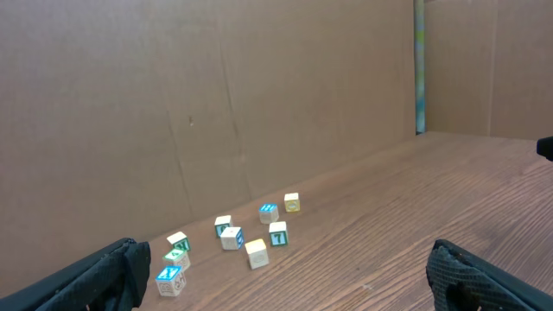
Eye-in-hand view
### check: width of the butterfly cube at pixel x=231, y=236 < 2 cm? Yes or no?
no

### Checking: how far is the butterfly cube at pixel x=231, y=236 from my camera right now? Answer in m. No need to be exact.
about 0.51 m

